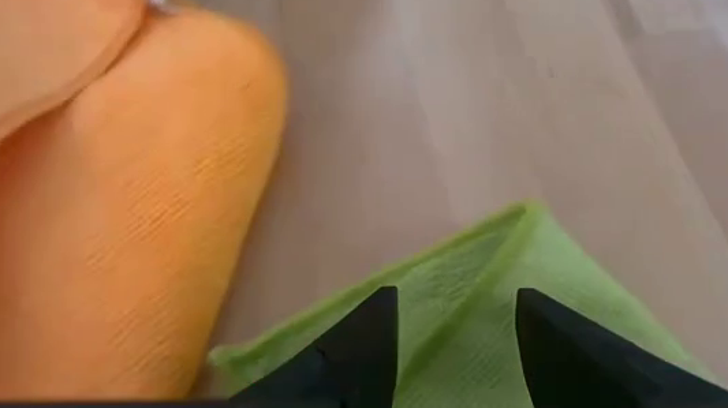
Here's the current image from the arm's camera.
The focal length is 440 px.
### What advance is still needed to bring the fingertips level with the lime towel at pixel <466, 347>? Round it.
approximately 1 centimeter

